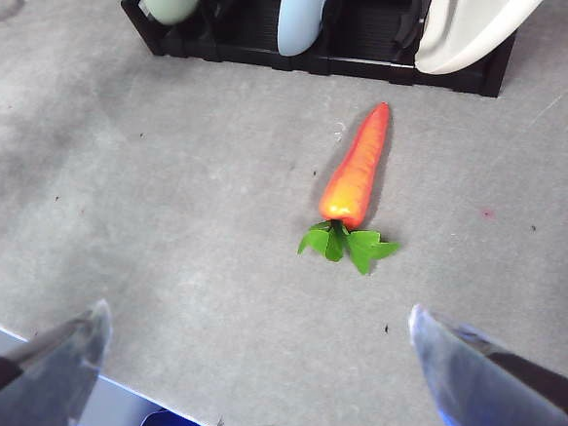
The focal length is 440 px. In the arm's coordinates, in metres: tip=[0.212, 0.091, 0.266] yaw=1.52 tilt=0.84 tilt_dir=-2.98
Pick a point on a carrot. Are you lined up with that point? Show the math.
Carrot: pixel (344, 204)
Spot straight below the gripper: (330, 396)
Error right in the picture ≈ 0.024 m
Error up in the picture ≈ 0.153 m
Picture right, in the arm's axes = (cos(yaw), sin(yaw)) = (cos(1.52), sin(1.52)) = (0.051, 0.999)
Picture up, in the arm's axes = (-sin(yaw), cos(yaw)) = (-0.999, 0.051)
Move = error right × picture right + error up × picture up = 0.024 × (0.051, 0.999) + 0.153 × (-0.999, 0.051) = (-0.152, 0.032) m
Goal = tip + move = (0.212, 0.091) + (-0.152, 0.032) = (0.060, 0.123) m
Length of the move = √((-0.152)² + 0.032²) = 0.155 m
Lined up (within 0.02 m)? 0.155 ≥ 0.02, so no
